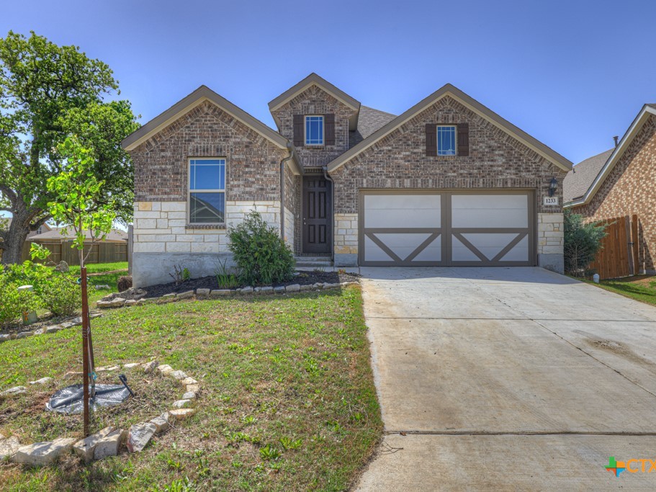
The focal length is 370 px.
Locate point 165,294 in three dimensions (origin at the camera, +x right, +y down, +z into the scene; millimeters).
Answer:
(-3721, 1109, 8751)

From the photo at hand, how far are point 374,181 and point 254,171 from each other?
387 cm

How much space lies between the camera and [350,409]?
3.36m

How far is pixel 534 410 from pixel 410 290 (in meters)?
5.14

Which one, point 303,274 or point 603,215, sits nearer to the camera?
point 303,274

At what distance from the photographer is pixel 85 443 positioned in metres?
2.81

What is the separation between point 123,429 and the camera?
9.81 feet

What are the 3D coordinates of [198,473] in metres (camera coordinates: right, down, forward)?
(-0.86, 1.52, 2.53)

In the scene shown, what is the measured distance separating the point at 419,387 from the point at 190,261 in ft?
24.9

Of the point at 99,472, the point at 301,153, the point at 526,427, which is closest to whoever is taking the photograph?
the point at 99,472

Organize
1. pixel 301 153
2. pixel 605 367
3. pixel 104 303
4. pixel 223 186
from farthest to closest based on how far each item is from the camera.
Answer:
pixel 301 153
pixel 223 186
pixel 104 303
pixel 605 367

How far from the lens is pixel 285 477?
2519 millimetres

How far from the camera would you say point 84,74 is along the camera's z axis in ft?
54.0

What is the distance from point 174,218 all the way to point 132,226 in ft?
7.19

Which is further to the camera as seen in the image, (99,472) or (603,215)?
(603,215)

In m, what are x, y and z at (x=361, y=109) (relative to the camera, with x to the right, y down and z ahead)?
(1.61, -6.56, 18.00)

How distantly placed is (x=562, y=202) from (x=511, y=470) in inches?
435

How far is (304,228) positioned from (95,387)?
10.1 metres

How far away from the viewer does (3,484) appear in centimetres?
257

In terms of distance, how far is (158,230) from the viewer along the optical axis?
32.6 feet

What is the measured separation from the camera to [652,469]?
2611 millimetres

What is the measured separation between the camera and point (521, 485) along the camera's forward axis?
2463mm

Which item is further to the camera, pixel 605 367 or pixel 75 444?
pixel 605 367
